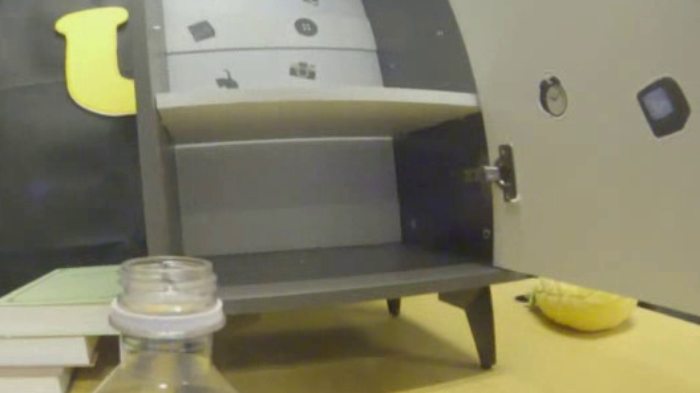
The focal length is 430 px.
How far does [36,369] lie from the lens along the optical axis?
0.343 metres

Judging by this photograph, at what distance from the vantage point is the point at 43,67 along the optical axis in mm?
724

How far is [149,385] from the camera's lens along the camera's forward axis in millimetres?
86

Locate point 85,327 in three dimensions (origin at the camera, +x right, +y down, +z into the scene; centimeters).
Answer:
(-28.1, 16.4, 37.6)

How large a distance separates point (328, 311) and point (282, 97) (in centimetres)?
50.8

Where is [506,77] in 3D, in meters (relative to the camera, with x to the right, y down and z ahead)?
(0.183, -0.143, 0.425)

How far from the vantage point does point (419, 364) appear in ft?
1.696

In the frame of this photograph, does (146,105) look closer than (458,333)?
Yes

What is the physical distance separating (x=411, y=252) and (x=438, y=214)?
0.075 meters

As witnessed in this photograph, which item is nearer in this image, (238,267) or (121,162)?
(238,267)

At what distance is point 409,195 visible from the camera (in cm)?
70.5

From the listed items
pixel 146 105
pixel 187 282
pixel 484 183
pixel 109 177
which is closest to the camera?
pixel 187 282

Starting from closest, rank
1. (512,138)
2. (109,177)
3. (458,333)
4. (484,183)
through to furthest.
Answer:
(512,138)
(484,183)
(458,333)
(109,177)

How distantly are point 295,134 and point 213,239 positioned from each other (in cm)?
22.8

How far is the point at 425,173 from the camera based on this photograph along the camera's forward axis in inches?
25.47

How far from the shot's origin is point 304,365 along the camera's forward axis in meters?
0.509

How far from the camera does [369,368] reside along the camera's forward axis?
50.4 centimetres

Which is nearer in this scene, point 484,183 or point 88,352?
point 88,352

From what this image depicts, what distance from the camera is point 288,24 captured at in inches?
28.45

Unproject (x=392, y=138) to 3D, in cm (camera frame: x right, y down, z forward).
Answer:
(8.0, -11.4, 75.2)

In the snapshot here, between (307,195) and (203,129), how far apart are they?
23.8cm

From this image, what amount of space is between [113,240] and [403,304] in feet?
1.978

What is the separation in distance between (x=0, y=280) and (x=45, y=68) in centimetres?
56.3
